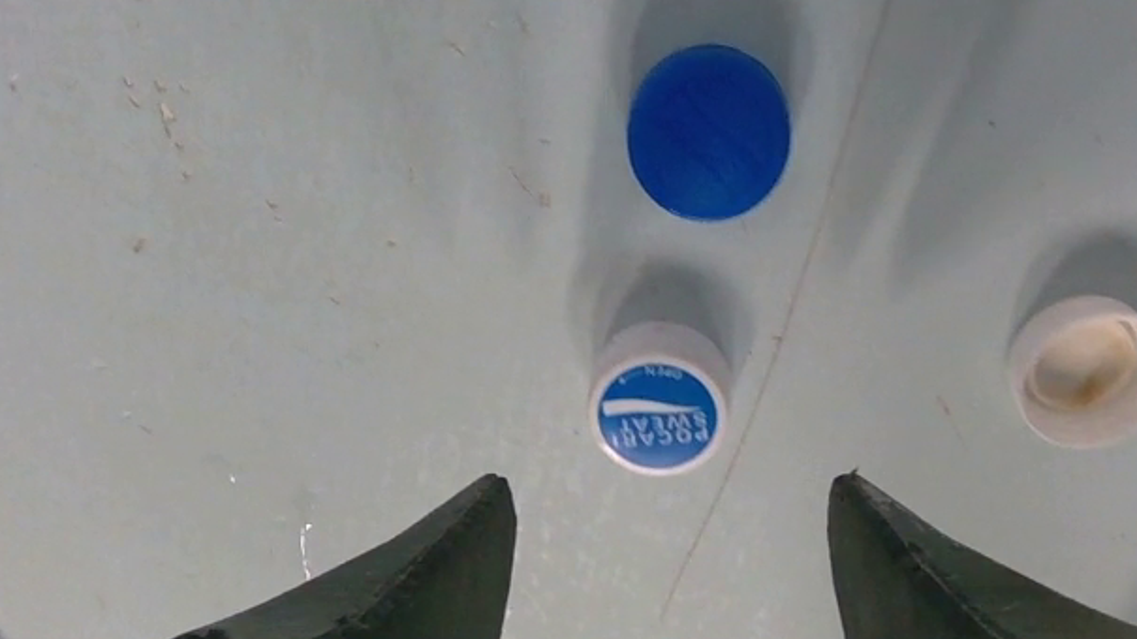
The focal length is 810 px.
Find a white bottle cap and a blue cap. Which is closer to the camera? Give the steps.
White bottle cap: pixel (1089, 354), depth ≈ 16.7 cm
Blue cap: pixel (707, 124), depth ≈ 14.2 cm
Compare the depths: 14.2 < 16.7
Closer to the camera: blue cap
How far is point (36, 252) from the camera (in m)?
0.170
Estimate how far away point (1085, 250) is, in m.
0.161
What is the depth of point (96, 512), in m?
0.202
